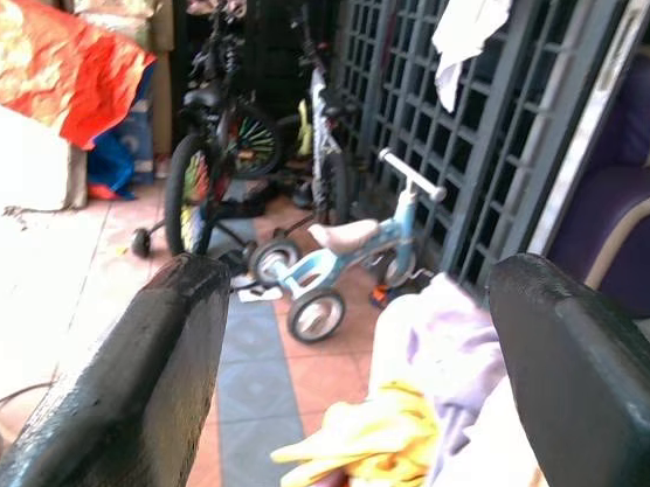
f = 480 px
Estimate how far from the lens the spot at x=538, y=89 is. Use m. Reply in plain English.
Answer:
The camera is 1.07m from the spot at x=538, y=89.
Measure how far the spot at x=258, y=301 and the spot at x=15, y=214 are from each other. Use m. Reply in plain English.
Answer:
Around 0.90m, point to point.
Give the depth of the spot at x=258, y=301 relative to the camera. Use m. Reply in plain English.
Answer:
It's 1.33m away.
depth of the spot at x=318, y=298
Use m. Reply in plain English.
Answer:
Roughly 1.17m.
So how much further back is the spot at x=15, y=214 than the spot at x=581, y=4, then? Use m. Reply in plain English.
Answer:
It's 0.61m deeper.
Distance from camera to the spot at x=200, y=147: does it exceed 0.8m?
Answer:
Yes.
